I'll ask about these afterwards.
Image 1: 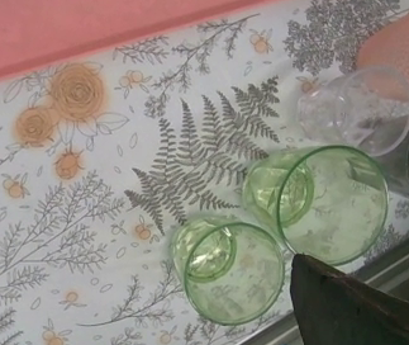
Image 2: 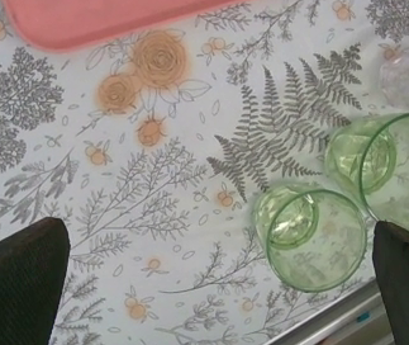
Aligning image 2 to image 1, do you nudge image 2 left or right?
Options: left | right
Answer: left
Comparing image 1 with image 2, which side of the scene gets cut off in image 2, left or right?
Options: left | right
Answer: right
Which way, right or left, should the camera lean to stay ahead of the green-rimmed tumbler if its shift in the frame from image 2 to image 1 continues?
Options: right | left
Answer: left
